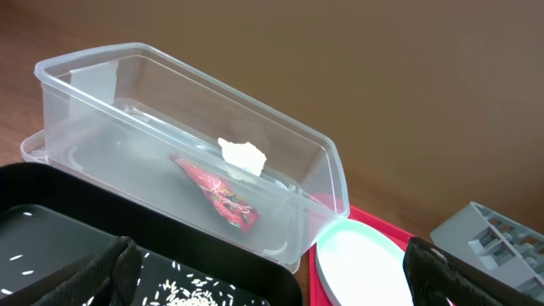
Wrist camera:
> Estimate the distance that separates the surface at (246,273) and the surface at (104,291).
20.0 centimeters
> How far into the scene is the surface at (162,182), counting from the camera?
27.2 centimeters
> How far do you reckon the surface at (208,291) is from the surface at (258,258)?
5.4 centimeters
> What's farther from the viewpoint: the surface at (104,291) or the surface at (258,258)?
The surface at (258,258)
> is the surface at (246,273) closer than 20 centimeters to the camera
No
